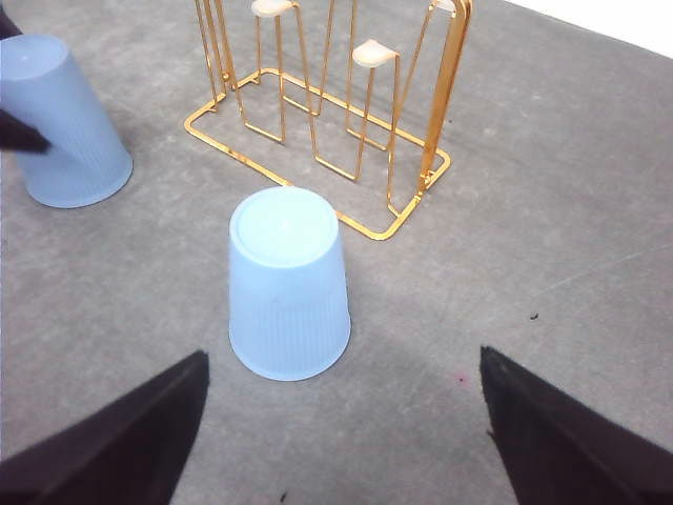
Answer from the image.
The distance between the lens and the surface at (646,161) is 466 millimetres.
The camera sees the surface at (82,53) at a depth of 516 millimetres.
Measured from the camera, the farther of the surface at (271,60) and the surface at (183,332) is the surface at (271,60).
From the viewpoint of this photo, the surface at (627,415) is 311 millimetres away.
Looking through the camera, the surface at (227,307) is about 339 millimetres away.
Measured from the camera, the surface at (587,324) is 350 millimetres away.
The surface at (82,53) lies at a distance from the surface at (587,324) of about 558 millimetres.
